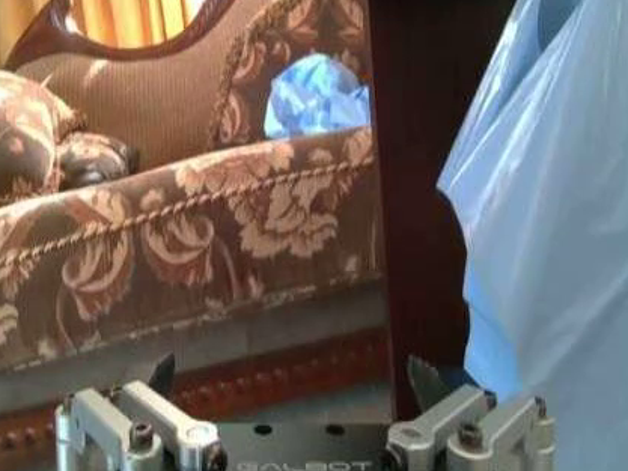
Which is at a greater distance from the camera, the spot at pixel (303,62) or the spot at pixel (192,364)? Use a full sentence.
Of the spot at pixel (303,62) and the spot at pixel (192,364), the one farther from the camera is the spot at pixel (303,62).
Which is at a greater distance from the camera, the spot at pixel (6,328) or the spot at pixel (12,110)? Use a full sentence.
Of the spot at pixel (6,328) and the spot at pixel (12,110), the one farther from the camera is the spot at pixel (12,110).
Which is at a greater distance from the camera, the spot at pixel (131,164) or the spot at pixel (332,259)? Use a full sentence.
Of the spot at pixel (131,164) and the spot at pixel (332,259), the one farther from the camera is the spot at pixel (131,164).
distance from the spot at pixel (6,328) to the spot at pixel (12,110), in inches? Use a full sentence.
From the spot at pixel (6,328) to the spot at pixel (12,110) it is 19.3 inches.
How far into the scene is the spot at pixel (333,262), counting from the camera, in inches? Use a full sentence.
In camera coordinates, the spot at pixel (333,262) has a depth of 36.5 inches.
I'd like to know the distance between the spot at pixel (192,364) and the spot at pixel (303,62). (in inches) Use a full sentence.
As the crow flies, the spot at pixel (192,364) to the spot at pixel (303,62) is 27.9 inches.
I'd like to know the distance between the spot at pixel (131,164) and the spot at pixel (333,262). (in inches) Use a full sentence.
From the spot at pixel (131,164) to the spot at pixel (333,262) it is 36.3 inches.
